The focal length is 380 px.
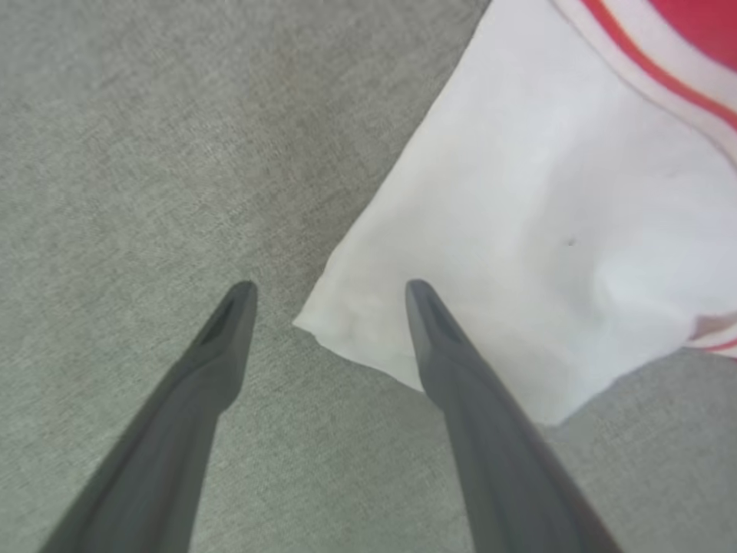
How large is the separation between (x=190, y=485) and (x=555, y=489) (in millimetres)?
60

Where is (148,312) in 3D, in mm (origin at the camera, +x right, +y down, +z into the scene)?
(-72, 12, 117)

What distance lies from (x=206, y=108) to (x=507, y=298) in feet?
0.373

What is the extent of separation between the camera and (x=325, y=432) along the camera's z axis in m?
0.126

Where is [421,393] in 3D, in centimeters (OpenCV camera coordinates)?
(1.7, 3.9, 12.6)

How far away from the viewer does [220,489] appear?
127 mm

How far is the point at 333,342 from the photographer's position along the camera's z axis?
122 mm

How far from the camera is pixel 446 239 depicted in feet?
0.404

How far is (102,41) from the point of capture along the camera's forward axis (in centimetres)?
10.7

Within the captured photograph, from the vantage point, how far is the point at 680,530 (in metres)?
0.148

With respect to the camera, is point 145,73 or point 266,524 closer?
point 145,73

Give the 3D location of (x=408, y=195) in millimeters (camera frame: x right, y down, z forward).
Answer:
(12, -26, 118)

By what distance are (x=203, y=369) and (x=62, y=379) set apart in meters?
0.086

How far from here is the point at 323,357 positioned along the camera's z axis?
122mm

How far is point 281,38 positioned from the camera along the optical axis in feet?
0.357

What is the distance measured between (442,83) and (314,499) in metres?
0.144

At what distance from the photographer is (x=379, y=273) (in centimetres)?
12.2

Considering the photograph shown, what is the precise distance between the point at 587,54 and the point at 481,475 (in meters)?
0.126

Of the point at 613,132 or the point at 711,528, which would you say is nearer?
the point at 613,132

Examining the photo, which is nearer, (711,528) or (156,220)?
(156,220)

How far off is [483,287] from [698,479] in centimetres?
11.5
